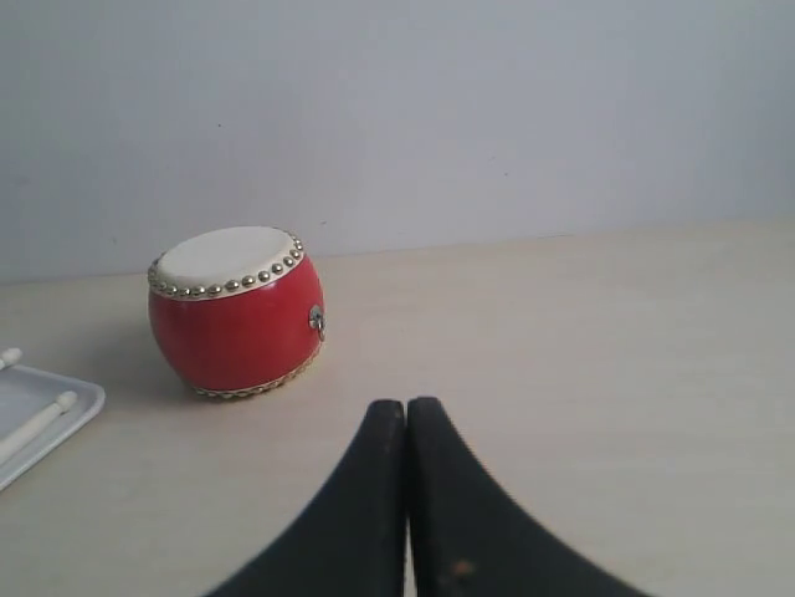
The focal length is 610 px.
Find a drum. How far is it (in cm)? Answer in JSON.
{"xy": [237, 312], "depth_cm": 45.2}
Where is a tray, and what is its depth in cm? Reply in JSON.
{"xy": [91, 403], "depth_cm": 50.2}
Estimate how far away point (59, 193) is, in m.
0.72
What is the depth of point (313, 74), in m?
0.64
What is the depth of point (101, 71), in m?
0.65
